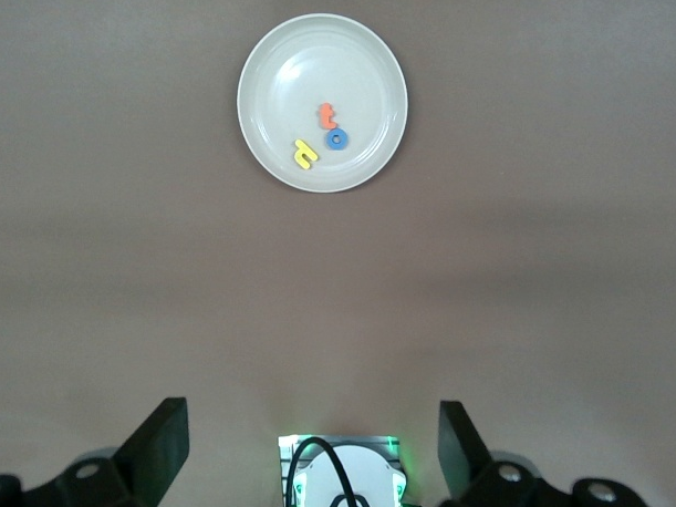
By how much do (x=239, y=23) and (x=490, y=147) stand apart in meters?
0.334

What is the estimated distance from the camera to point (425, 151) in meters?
0.534

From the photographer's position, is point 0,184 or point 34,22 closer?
point 34,22

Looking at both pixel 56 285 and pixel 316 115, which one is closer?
pixel 316 115

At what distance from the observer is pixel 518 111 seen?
514mm

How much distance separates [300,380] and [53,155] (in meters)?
0.453

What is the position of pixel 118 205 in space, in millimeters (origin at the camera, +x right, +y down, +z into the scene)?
(-290, -64, 569)

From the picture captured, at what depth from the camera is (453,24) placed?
0.486 m

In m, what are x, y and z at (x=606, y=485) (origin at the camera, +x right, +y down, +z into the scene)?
(0.061, 0.053, 0.095)

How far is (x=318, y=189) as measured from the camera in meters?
0.533

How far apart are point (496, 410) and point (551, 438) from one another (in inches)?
4.33

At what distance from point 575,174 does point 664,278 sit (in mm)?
204

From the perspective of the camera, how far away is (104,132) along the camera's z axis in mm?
538

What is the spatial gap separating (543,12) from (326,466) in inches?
26.73

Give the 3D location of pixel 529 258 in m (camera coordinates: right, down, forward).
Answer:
(0.259, 0.007, 0.573)

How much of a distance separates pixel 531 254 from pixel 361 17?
36.8 cm

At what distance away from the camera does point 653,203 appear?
1.785 feet

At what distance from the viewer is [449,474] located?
131 millimetres

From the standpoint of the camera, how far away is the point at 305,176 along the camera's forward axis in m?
0.539

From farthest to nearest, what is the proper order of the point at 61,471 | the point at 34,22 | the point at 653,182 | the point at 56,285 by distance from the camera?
the point at 61,471 → the point at 56,285 → the point at 653,182 → the point at 34,22

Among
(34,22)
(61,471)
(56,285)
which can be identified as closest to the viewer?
(34,22)

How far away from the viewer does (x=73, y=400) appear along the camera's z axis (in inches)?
26.55
